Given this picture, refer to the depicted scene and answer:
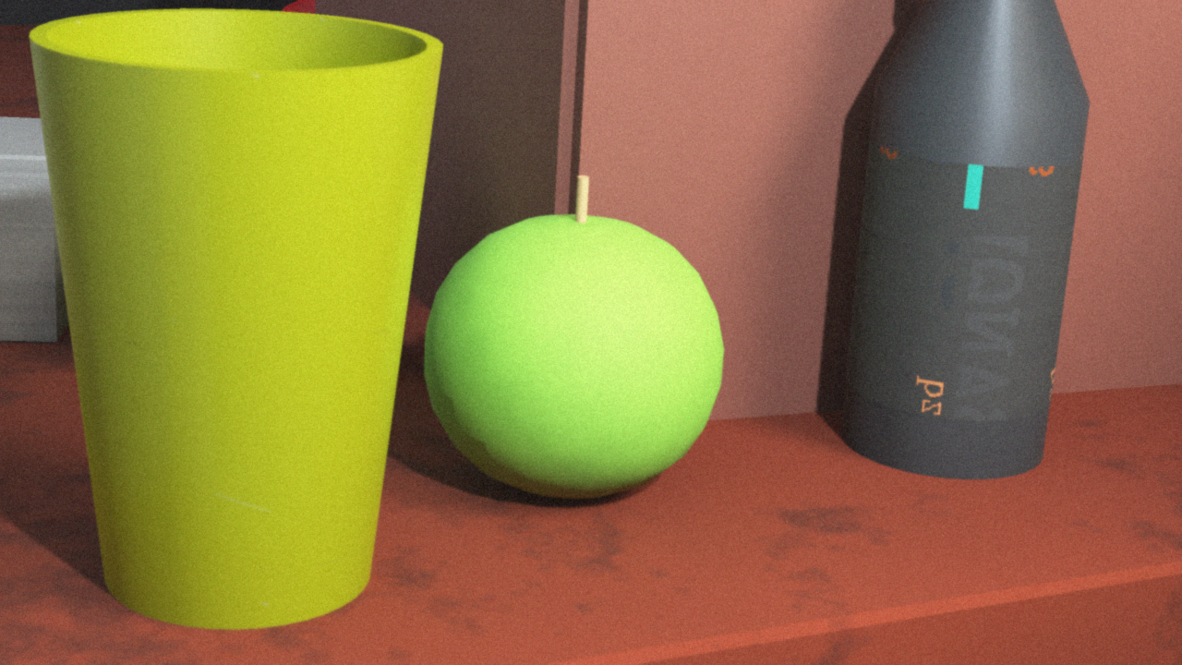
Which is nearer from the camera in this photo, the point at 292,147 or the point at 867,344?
the point at 292,147

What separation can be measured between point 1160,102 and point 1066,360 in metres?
0.07

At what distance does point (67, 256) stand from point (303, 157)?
0.172ft

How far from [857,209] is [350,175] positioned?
18.7 cm

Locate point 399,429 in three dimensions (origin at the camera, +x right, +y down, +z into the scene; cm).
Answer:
(-4.7, 2.4, 47.3)

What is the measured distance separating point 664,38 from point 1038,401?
12.6 centimetres

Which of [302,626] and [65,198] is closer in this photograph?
[65,198]

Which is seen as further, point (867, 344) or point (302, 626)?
point (867, 344)

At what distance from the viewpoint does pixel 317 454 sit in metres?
0.35

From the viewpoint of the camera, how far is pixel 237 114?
32.4 centimetres

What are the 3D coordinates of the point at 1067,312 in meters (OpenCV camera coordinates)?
(0.130, -0.005, 0.522)

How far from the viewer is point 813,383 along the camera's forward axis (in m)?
0.50

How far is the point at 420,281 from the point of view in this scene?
0.58 metres

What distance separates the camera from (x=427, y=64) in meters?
0.35

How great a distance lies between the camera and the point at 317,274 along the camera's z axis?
1.117ft

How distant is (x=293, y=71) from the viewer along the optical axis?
1.066 feet

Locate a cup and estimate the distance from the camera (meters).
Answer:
(235, 292), 0.336 meters

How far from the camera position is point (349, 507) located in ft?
1.20
